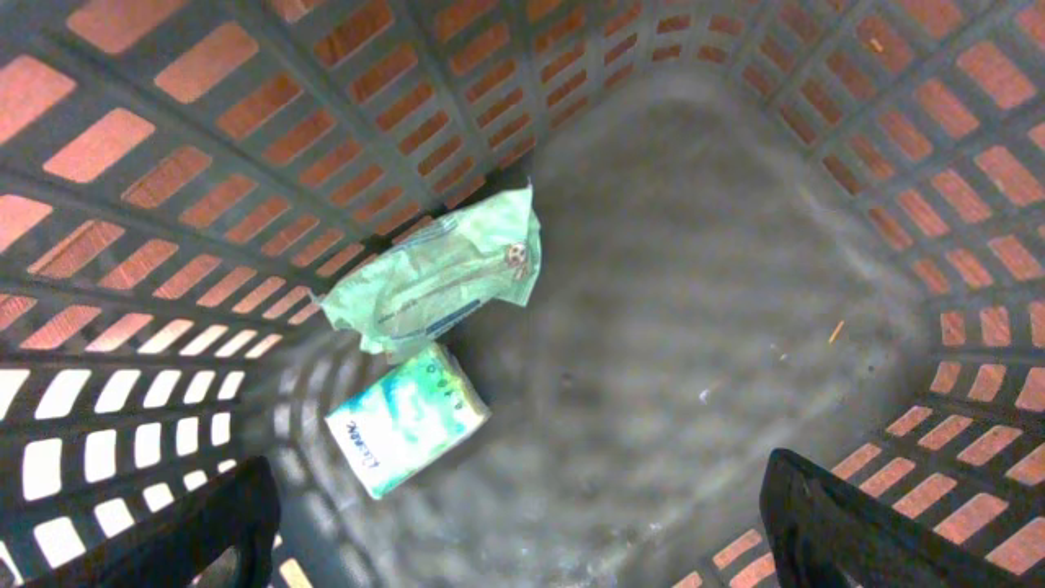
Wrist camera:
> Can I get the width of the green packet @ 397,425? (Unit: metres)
0.05 meters.
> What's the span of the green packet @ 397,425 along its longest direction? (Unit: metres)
0.08 meters.
